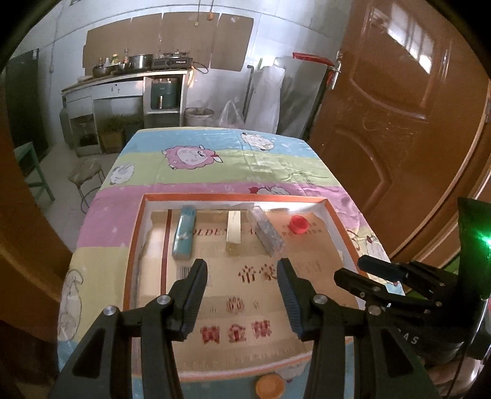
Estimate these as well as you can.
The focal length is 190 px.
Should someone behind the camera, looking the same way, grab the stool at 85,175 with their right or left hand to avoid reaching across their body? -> left
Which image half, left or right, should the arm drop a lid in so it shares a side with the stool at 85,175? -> left
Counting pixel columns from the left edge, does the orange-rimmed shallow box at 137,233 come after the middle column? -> no
